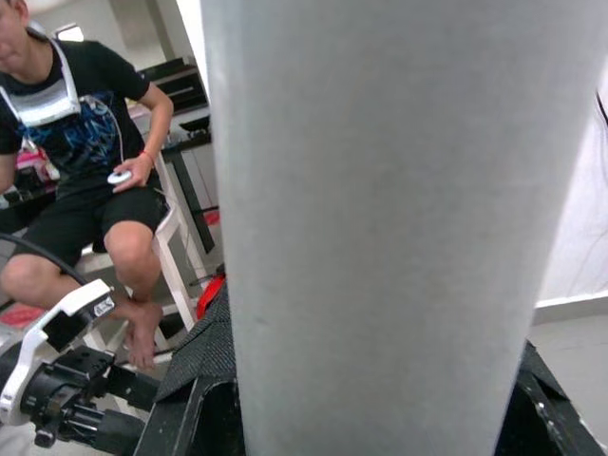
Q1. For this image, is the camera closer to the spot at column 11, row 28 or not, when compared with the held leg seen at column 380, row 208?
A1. No.

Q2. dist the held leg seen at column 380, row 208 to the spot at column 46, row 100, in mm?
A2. 1288

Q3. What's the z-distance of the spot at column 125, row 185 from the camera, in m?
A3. 1.211

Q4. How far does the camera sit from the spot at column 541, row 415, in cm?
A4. 6.1

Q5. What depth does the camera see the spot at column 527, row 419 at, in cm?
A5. 6.3

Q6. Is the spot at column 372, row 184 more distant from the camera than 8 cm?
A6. No.

